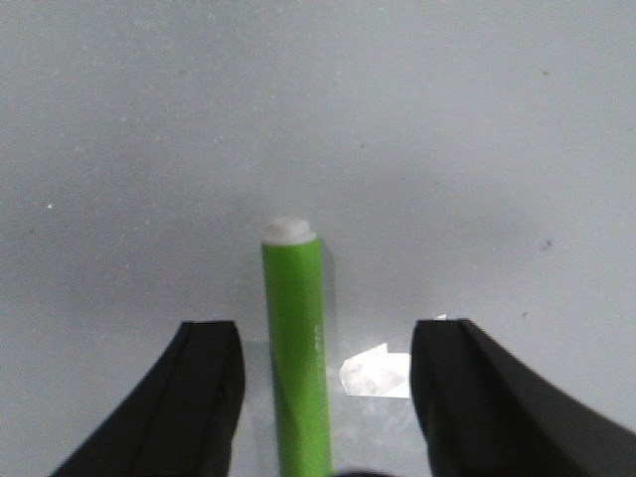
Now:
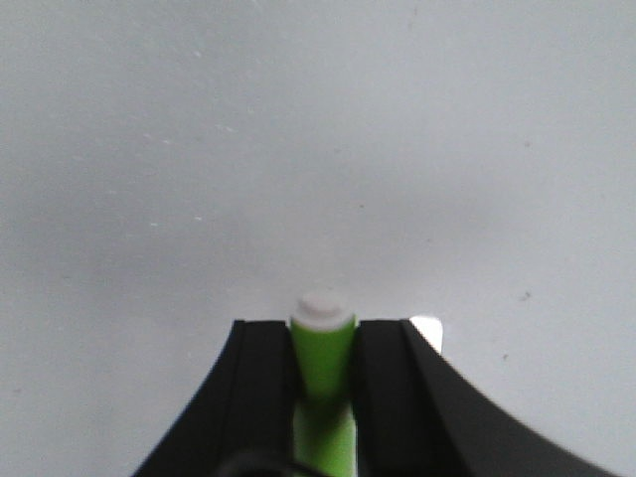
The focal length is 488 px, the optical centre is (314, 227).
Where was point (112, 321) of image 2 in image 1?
[66, 279]
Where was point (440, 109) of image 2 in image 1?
[432, 25]
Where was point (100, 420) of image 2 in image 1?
[59, 390]
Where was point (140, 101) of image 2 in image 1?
[85, 23]
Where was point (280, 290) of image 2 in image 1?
[255, 240]
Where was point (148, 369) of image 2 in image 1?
[110, 332]
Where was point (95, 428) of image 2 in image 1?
[54, 399]
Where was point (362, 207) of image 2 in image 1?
[345, 142]
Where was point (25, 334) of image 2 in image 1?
out of view
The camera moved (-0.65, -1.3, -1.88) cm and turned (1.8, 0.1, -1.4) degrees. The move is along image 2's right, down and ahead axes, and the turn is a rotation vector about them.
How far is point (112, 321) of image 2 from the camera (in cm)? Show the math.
Same point in image 1: (66, 279)
Lens distortion: small
Without the rotation = (66, 279) rotated by (-1.8, -0.1, 1.4) degrees = (63, 288)
Parallax in x = 63 - 112 = -49 px
Pixels from centre = 63 - 314 = -251 px
Depth = (focal length * move right - pixels from centre * move ahead) / parallax = (488 * (-0.65) - (-251) * (-1.88)) / (-49) = (-317.2 - 471.88) / (-49) = -789.08 / (-49) = 16.1 cm
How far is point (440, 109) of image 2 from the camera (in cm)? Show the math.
Same point in image 1: (432, 25)
Lens distortion: small
Without the rotation = (432, 25) rotated by (-1.8, -0.1, 1.4) degrees = (434, 46)
Parallax in y = 46 - 109 = -63 px
Pixels from centre = 46 - 227 = -181 px
Depth = (focal length * move down - pixels from centre * move ahead) / parallax = (488 * (-1.3) - (-181) * (-1.88)) / (-63) = (-634.4 - 340.28) / (-63) = -974.68 / (-63) = 15.5 cm
